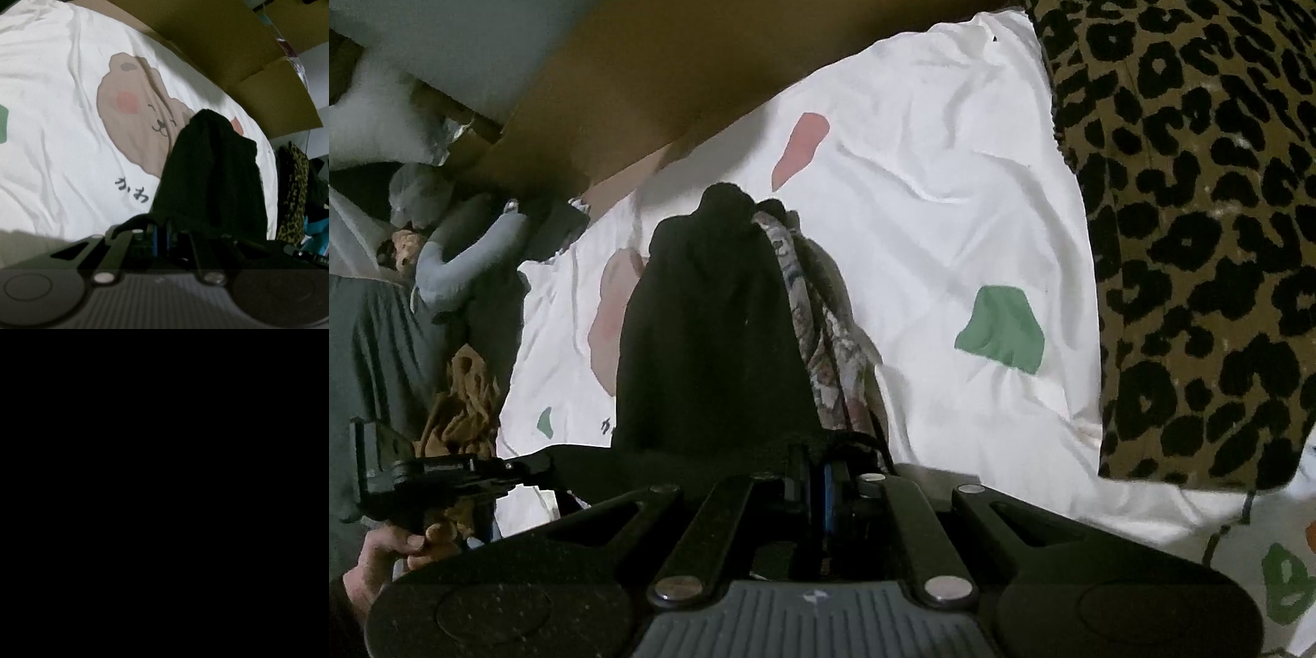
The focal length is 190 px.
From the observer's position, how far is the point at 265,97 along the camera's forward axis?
43.7cm

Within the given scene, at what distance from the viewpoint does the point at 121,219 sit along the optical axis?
208mm

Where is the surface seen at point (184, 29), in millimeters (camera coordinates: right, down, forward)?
(52, -335, 373)

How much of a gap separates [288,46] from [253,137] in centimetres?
29.2

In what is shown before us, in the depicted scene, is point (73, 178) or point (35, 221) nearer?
point (35, 221)

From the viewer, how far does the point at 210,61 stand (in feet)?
1.387

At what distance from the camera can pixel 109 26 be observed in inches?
10.93

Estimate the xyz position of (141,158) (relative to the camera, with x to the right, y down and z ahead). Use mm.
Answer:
(-30, -7, 246)

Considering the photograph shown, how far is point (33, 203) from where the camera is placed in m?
0.153

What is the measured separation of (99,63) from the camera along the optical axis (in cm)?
24.3

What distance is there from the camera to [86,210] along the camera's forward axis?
186mm

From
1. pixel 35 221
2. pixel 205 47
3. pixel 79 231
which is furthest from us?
pixel 205 47

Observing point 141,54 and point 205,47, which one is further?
point 205,47

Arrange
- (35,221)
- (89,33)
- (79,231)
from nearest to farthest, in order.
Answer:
(35,221) → (79,231) → (89,33)

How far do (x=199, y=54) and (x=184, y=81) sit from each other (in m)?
0.139

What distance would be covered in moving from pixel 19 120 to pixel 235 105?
0.468 m

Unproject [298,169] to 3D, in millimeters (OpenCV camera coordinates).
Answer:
(406, 7, 460)

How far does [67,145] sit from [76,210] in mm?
73

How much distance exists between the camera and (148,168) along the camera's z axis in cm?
24.9

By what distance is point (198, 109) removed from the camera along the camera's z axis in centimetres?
35.4

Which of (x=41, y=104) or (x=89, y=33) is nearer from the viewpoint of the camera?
(x=41, y=104)

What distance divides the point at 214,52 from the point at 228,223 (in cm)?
39.7

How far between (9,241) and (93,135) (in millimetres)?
155
